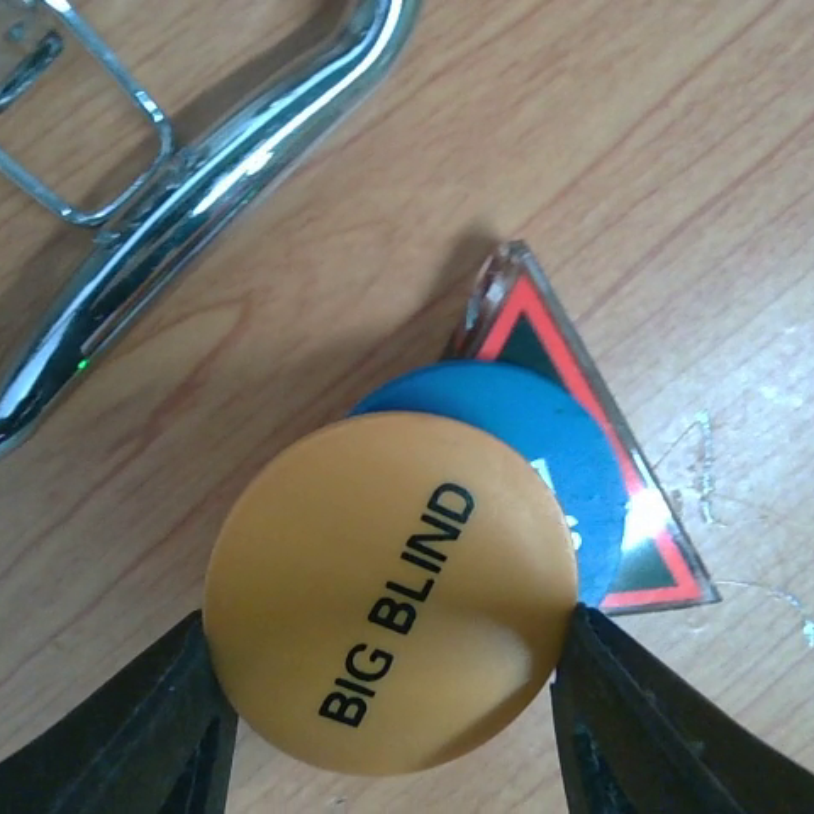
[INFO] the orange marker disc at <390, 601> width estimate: 4.7 centimetres
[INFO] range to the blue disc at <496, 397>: 9.3 centimetres
